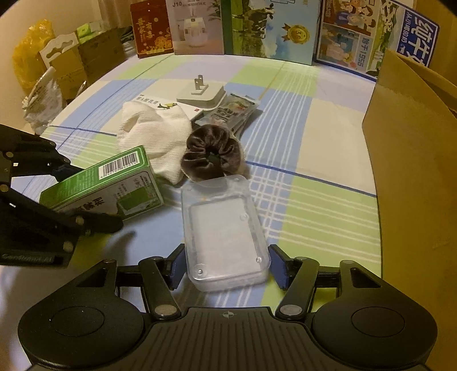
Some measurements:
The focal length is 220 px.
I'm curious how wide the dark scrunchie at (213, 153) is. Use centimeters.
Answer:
5.2 cm
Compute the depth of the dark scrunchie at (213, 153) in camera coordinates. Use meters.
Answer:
0.190 m
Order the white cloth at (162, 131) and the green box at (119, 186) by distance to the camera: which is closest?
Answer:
the green box
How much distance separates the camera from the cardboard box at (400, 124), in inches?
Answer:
5.6 in
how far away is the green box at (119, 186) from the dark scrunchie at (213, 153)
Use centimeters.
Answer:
8.6 cm
